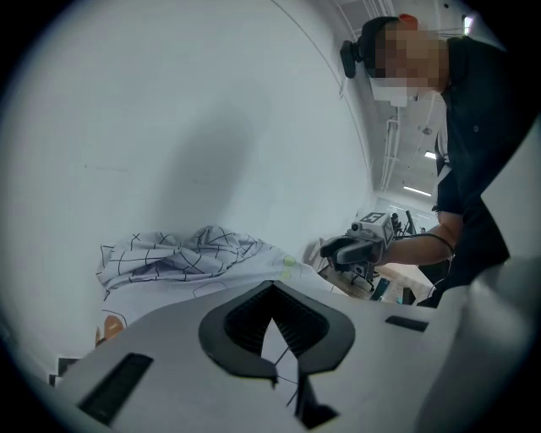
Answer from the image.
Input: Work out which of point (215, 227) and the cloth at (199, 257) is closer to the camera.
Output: The cloth at (199, 257)
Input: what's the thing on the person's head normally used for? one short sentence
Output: It's a cap, normally worn to cover the head and shade the eyes.
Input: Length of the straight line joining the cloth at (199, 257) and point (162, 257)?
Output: Around 3.6 inches
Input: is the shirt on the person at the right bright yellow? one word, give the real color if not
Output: Black
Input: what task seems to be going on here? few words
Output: Handling or folding fabric with hand-held grippers
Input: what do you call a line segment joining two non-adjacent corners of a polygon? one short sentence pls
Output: It's called a diagonal.
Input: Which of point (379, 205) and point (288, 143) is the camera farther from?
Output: Point (379, 205)
